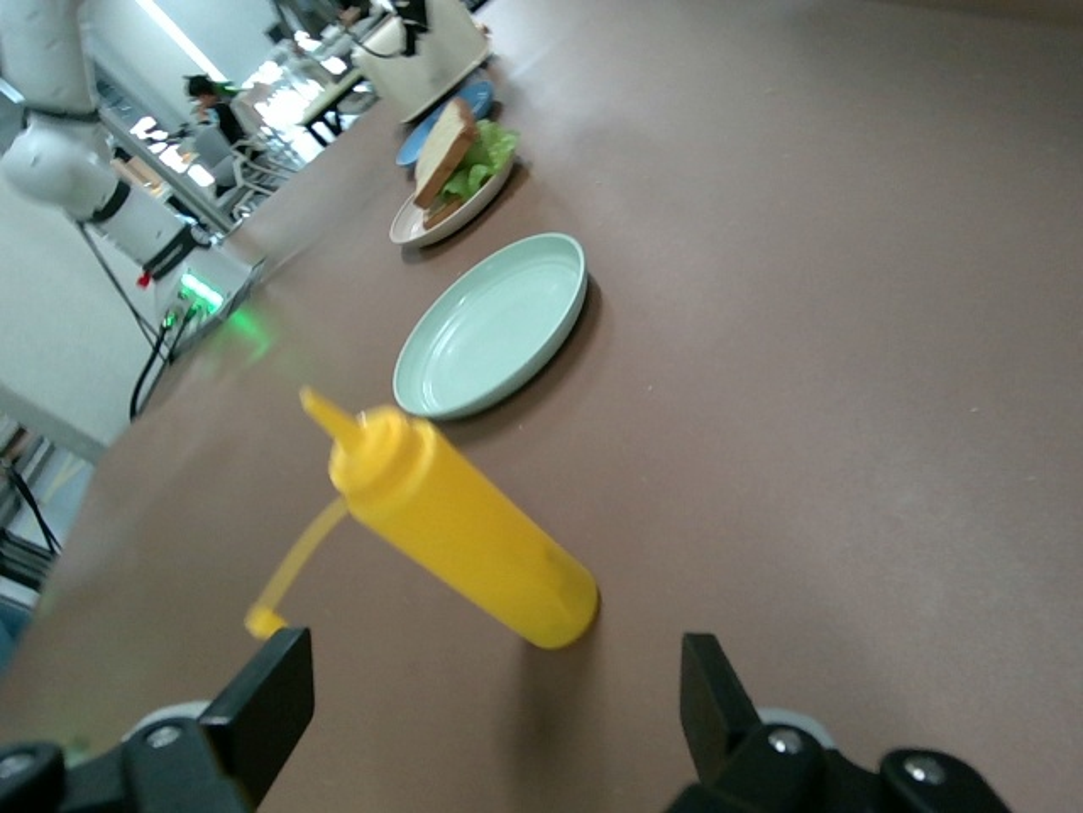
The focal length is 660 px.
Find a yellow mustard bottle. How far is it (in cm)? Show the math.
Position in the image: (403, 481)
Endpoints: (404, 553), (479, 473)
Apparent size = √((479 − 404)² + (553 − 473)²) = 110 px
Actual size ≈ 4.5 cm
Distance = focal length × actual size ÷ apparent size = 660 × 4.5 ÷ 110 = 27.0 cm
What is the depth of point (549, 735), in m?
0.300
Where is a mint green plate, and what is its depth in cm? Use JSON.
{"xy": [494, 329], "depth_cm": 56.2}
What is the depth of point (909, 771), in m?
0.096
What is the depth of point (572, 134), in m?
0.768
